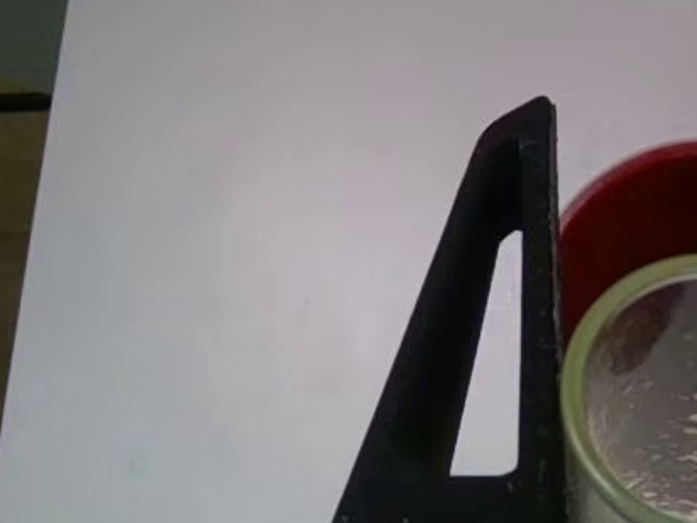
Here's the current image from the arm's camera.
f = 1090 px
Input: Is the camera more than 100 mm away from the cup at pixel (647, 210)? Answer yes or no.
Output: yes
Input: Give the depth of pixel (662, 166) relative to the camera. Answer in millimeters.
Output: 244
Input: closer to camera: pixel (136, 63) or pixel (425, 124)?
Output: pixel (425, 124)
